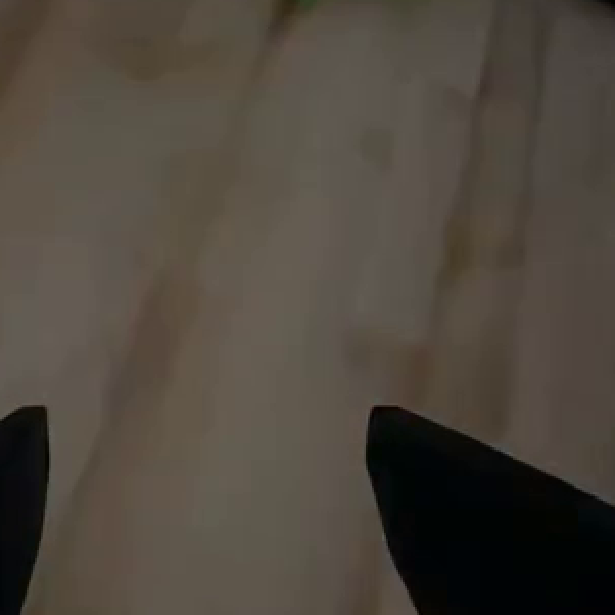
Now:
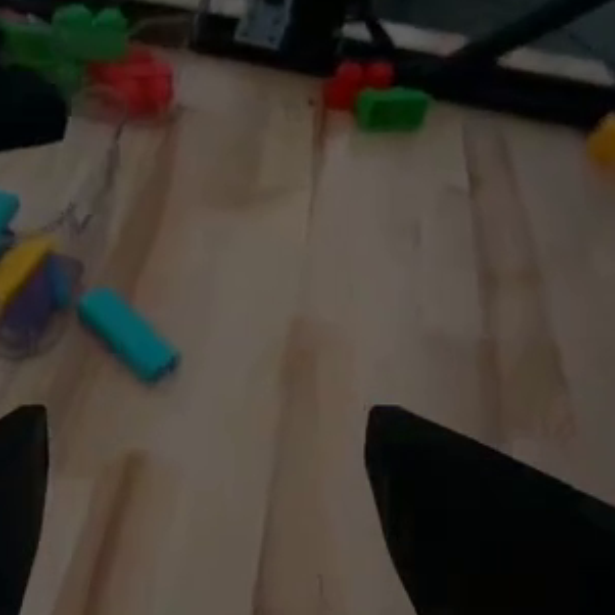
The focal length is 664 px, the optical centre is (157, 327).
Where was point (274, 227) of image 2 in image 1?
[183, 114]
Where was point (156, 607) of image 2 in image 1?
out of view
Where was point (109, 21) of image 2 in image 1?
out of view
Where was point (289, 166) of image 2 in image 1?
[235, 10]
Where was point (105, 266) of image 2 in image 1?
out of view
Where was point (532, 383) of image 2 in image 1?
[463, 424]
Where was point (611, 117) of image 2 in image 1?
out of view
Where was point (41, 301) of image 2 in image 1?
out of view
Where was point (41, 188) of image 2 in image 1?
out of view
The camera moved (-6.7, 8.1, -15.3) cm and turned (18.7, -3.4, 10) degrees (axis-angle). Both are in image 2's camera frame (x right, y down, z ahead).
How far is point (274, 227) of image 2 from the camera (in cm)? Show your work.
In image 1: (183, 114)
Lens distortion: small
Corrected for the turn = (183, 114) rotated by (-18.7, 3.4, -10) degrees = (203, 332)
Parallax in y = 332 - 227 = 105 px
Pixels from centre = 332 - 327 = 5 px
Depth = (focal length · move down - pixels from centre · move ahead) / parallax = (664 · 8.1 - 5 · (-15.3)) / 105 = (5378.4 - (-76.5)) / 105 = 5454.9 / 105 = 52.0 cm
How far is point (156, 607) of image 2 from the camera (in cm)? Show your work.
In image 1: out of view, so can't triangulate
Depth by eye ≈ 31.7 cm
